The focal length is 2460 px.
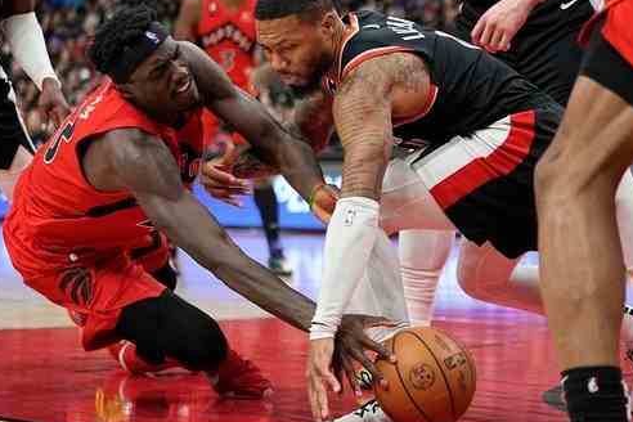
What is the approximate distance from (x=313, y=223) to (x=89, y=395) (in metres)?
18.6

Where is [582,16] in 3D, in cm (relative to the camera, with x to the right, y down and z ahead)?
(104, -76, 964)

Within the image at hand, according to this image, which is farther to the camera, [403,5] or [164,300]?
[403,5]

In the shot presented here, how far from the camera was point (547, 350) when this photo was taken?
1071 centimetres

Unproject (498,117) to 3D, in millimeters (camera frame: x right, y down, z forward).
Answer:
(579, -297, 7837)

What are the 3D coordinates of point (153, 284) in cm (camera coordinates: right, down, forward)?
(-58, 26, 875)

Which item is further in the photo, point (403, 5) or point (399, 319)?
point (403, 5)

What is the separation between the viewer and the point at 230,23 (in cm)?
1902

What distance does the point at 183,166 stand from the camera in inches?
348

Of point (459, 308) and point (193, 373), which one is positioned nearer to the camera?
point (193, 373)

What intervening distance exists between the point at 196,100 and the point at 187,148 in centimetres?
53

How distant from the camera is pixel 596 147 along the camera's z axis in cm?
499

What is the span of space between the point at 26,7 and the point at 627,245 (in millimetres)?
3327

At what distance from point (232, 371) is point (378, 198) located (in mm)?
1775

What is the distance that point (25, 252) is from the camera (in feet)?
29.3

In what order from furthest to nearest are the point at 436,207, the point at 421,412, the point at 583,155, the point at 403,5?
the point at 403,5
the point at 436,207
the point at 421,412
the point at 583,155

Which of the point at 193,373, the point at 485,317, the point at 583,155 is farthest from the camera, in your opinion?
the point at 485,317

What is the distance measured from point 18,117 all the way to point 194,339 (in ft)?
8.35

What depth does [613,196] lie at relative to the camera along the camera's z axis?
5.07 meters

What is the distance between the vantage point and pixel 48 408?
26.2 feet

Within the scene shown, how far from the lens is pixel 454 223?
26.0ft

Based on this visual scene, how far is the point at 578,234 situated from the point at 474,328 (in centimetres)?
734

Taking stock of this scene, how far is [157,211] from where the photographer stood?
7.52 m
